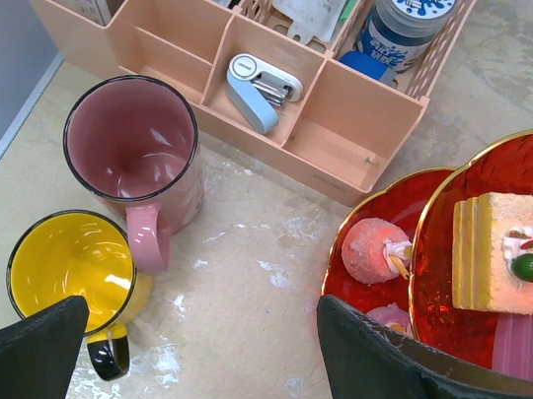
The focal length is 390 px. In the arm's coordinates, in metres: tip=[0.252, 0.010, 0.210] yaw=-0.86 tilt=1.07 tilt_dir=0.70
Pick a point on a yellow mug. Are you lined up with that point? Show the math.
Yellow mug: pixel (73, 253)
Going straight down, the gripper lands at: (208, 319)
Gap right in the picture ≈ -0.114 m
Gap up in the picture ≈ 0.055 m
Picture right, in the arm's axes = (cos(yaw), sin(yaw)) = (cos(-0.86), sin(-0.86)) = (0.652, -0.758)
Picture up, in the arm's axes = (-sin(yaw), cos(yaw)) = (0.758, 0.652)
Move = gap right * picture right + gap up * picture up = -0.114 * (0.652, -0.758) + 0.055 * (0.758, 0.652) = (-0.033, 0.122) m
New position = tip + move = (0.252, 0.010) + (-0.033, 0.122) = (0.219, 0.132) m
Distance to move = sqrt((-0.033)^2 + 0.122^2) = 0.126 m
Lined up (within 0.02 m)? 0.126 >= 0.02, so no
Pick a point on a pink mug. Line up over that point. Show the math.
Pink mug: pixel (130, 130)
Going straight down, the gripper lands at: (208, 319)
Gap right in the picture ≈ -0.060 m
Gap up in the picture ≈ 0.143 m
Picture right, in the arm's axes = (cos(yaw), sin(yaw)) = (cos(-0.86), sin(-0.86)) = (0.652, -0.758)
Picture up, in the arm's axes = (-sin(yaw), cos(yaw)) = (0.758, 0.652)
Move = gap right * picture right + gap up * picture up = -0.060 * (0.652, -0.758) + 0.143 * (0.758, 0.652) = (0.069, 0.139) m
New position = tip + move = (0.252, 0.010) + (0.069, 0.139) = (0.321, 0.149) m
Distance to move = sqrt(0.069^2 + 0.139^2) = 0.155 m
Already lined up (within 0.02 m)? 0.155 >= 0.02, so no
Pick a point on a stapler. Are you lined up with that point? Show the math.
Stapler: pixel (258, 84)
Going straight down, the gripper lands at: (208, 319)
Gap right in the picture ≈ 0.043 m
Gap up in the picture ≈ 0.197 m
Picture right, in the arm's axes = (cos(yaw), sin(yaw)) = (cos(-0.86), sin(-0.86)) = (0.652, -0.758)
Picture up, in the arm's axes = (-sin(yaw), cos(yaw)) = (0.758, 0.652)
Move = gap right * picture right + gap up * picture up = 0.043 * (0.652, -0.758) + 0.197 * (0.758, 0.652) = (0.177, 0.096) m
New position = tip + move = (0.252, 0.010) + (0.177, 0.096) = (0.429, 0.106) m
Distance to move = sqrt(0.177^2 + 0.096^2) = 0.201 m
Lined up (within 0.02 m)? 0.201 >= 0.02, so no
